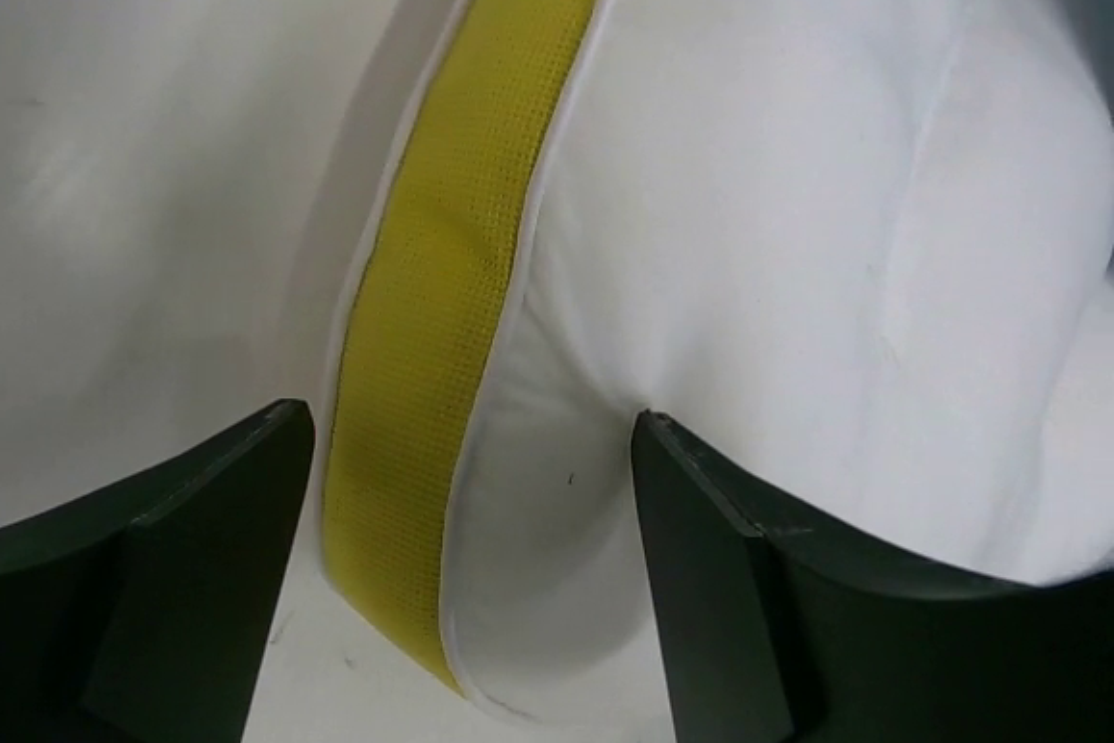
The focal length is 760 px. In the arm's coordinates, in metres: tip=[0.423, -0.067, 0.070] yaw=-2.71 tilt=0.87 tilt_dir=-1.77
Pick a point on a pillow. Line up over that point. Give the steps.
Pillow: at (753, 164)
Spot straight below the gripper: (467, 424)
Gap right in the picture ≈ 0.065 m
Gap up in the picture ≈ 0.050 m
Picture right, in the arm's axes = (cos(yaw), sin(yaw)) = (cos(-2.71), sin(-2.71)) = (-0.908, -0.418)
Picture up, in the arm's axes = (-sin(yaw), cos(yaw)) = (0.418, -0.908)
Move = gap right · picture right + gap up · picture up = 0.065 · (-0.908, -0.418) + 0.050 · (0.418, -0.908) = (-0.038, -0.073) m
New position = tip + move = (0.423, -0.067) + (-0.038, -0.073) = (0.385, -0.140) m
Length of the move = √((-0.038)² + (-0.073)²) = 0.082 m
Lined up already (within 0.02 m)? 0.082 ≥ 0.02, so no
